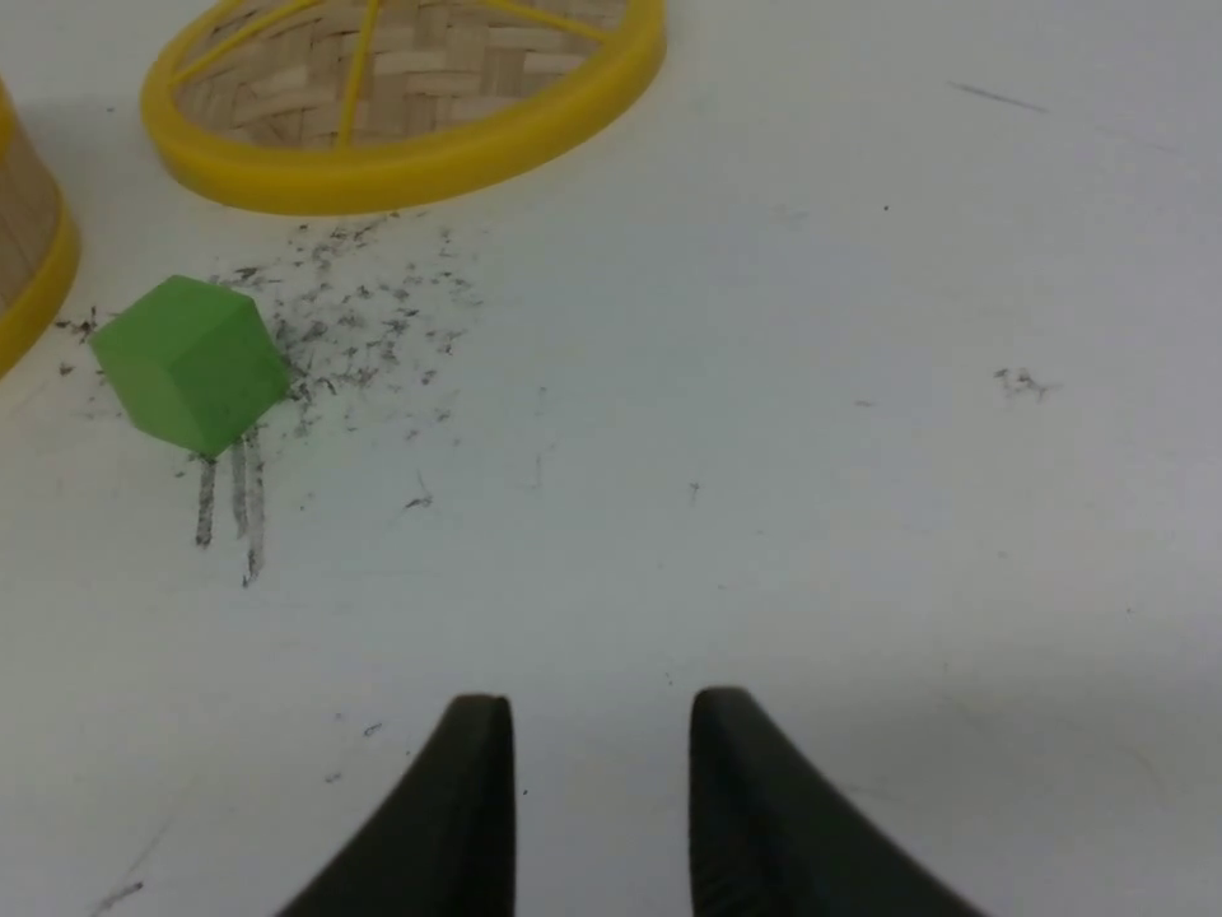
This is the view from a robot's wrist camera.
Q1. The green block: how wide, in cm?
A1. 4.9 cm

